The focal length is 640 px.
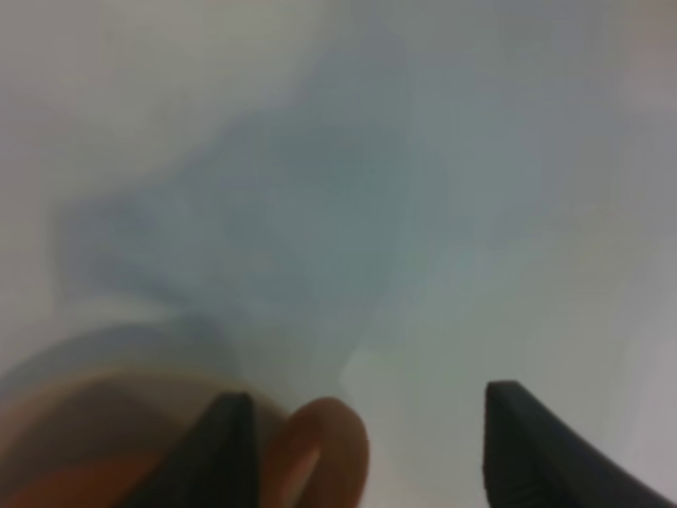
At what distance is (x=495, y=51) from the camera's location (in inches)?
7.51

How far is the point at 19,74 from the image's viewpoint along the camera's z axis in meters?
0.163

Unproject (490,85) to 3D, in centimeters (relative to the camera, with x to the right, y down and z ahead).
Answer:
(4.6, -5.2, 19.1)

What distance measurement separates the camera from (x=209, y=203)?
6.87 inches

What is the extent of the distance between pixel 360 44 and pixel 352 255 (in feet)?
0.195

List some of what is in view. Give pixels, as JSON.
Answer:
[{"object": "teapot", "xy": [316, 450]}]

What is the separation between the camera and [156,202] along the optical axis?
0.569 ft

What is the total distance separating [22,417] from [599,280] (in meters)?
0.174

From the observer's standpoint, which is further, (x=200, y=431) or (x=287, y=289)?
(x=287, y=289)

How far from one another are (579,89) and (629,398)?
101 mm

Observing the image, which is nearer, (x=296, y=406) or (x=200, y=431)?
(x=200, y=431)

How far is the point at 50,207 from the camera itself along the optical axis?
0.550 ft

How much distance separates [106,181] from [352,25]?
8.0 centimetres

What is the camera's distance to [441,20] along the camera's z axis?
0.186 metres

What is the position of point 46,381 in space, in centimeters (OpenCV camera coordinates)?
(-7.5, 3.2, 16.6)

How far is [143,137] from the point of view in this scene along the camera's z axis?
17.2 centimetres

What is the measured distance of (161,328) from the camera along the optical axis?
17.4 cm
